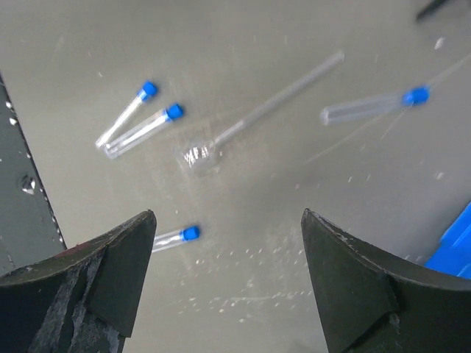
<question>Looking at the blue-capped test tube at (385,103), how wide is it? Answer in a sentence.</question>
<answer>The estimated width of the blue-capped test tube at (385,103) is 0.7 inches.</answer>
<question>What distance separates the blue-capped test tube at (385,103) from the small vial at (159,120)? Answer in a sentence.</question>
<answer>The vector from the blue-capped test tube at (385,103) to the small vial at (159,120) has a length of 8.1 inches.</answer>
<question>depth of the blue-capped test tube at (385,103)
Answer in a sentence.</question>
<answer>From the lens, the blue-capped test tube at (385,103) is about 10.0 inches away.</answer>
